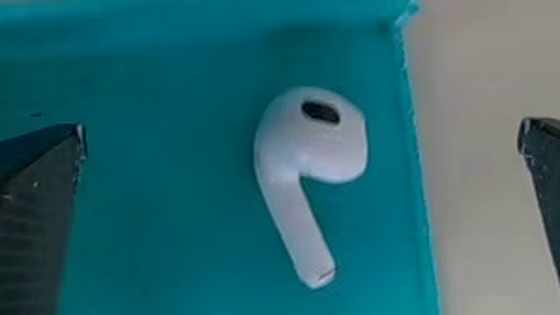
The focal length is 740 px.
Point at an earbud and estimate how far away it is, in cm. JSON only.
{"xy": [308, 149], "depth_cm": 11.6}
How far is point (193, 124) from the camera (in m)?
0.122
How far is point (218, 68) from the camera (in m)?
0.125
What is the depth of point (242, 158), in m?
0.123
